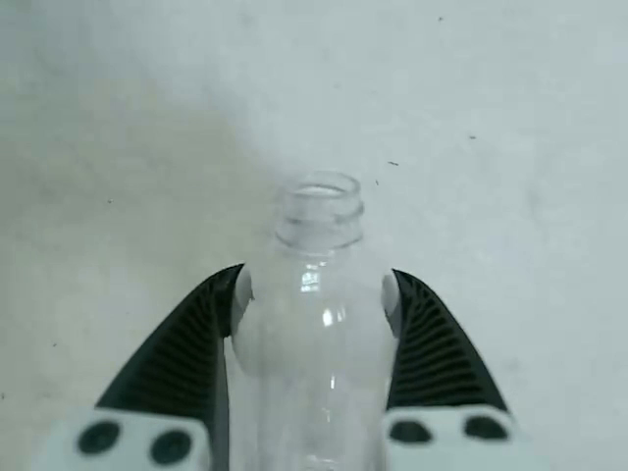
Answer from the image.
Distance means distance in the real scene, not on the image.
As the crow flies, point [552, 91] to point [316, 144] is 81 mm.
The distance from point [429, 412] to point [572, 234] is 118 mm.
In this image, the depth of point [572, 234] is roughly 166 mm.
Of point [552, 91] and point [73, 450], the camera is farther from point [552, 91].
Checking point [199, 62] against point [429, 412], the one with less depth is point [429, 412].
